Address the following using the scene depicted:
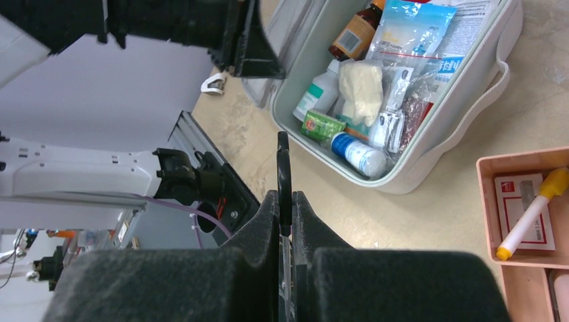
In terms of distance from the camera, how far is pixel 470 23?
0.297 meters

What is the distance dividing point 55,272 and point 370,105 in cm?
171.5

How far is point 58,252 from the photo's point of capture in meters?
1.423

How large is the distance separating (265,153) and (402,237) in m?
0.288

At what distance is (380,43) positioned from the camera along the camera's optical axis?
37.0 centimetres

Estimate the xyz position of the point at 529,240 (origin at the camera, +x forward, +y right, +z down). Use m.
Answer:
(0.263, 0.219, 0.068)

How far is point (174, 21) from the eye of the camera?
1.006 feet

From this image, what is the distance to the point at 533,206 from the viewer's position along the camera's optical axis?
0.805 ft

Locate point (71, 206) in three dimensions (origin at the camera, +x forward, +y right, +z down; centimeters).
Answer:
(77.7, -59.0, 11.1)

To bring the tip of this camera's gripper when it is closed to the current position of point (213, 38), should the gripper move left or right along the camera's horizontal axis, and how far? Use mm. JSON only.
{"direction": "left", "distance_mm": 87}

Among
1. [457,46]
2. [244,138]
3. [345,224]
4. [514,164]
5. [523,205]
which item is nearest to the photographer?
[514,164]

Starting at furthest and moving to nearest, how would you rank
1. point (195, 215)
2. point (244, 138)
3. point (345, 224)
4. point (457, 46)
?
point (195, 215), point (244, 138), point (345, 224), point (457, 46)

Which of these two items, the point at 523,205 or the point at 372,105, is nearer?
the point at 523,205

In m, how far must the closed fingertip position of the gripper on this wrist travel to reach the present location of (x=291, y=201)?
0.029

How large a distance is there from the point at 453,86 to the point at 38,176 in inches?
19.59

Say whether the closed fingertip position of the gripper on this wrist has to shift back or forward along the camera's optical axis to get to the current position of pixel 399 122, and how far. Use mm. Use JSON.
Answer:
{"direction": "forward", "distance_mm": 182}

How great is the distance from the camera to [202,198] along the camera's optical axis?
21.87 inches

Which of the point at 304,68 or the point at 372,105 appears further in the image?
the point at 304,68

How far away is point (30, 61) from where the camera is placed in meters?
0.277

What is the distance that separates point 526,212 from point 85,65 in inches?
30.13

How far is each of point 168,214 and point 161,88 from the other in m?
0.315

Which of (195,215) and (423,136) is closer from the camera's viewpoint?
(423,136)

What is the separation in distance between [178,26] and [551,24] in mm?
387

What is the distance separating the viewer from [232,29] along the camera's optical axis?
0.328 m

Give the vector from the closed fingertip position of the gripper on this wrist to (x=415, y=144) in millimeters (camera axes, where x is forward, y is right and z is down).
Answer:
(128, 121, -36)

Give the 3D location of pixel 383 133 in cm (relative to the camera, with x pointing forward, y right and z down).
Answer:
(34.0, 10.9, -3.8)

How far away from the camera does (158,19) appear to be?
300 mm
